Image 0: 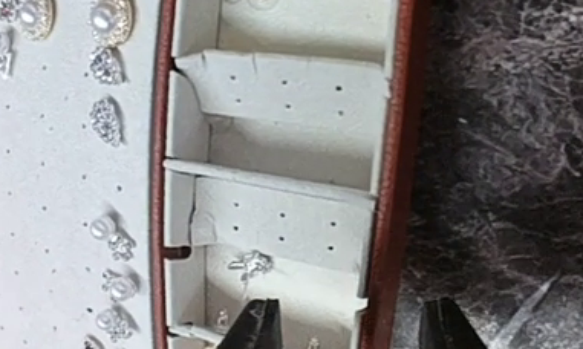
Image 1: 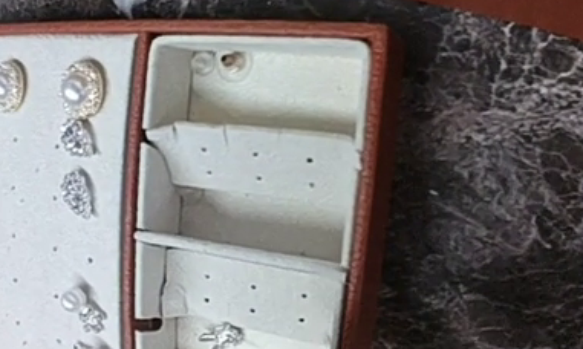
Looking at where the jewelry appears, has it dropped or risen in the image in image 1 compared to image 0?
dropped
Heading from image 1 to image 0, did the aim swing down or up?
down
